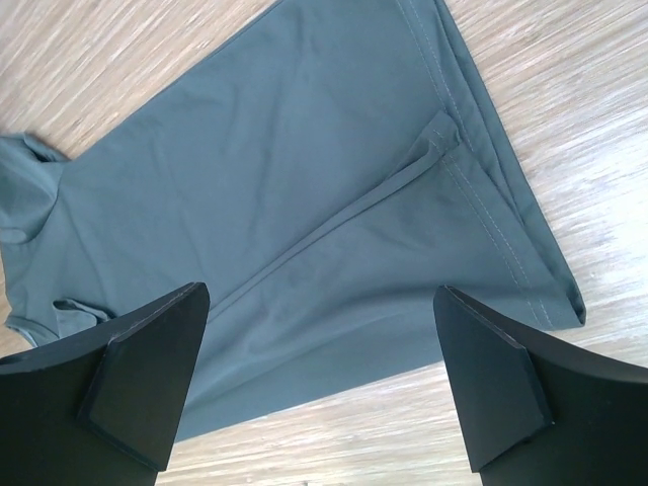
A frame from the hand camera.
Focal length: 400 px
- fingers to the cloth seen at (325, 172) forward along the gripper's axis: 0.147 m
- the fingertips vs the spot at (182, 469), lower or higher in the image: higher
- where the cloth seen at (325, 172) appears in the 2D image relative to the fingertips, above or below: above
